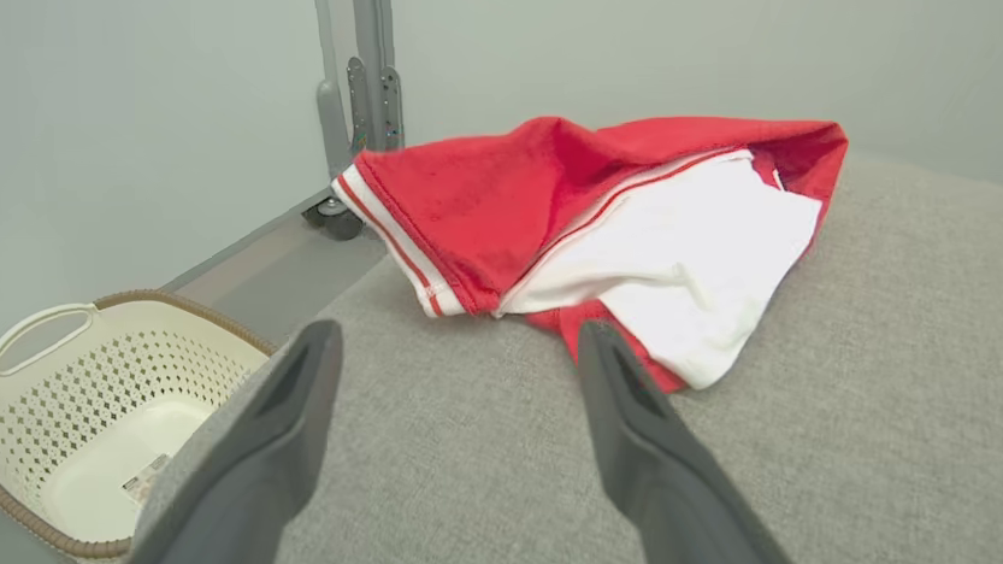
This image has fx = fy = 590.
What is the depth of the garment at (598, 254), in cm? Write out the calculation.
Physical span ≈ 18.3 cm
Edge pixels: (391, 254), (801, 254)
Apparent span = 801 - 391 = 410 px
Distance from the camera = focal length · physical span / apparent span = 590 · 18.3 / 410 = 26.3 cm
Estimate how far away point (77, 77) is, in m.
0.599
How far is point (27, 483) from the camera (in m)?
0.592
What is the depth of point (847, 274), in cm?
29.4
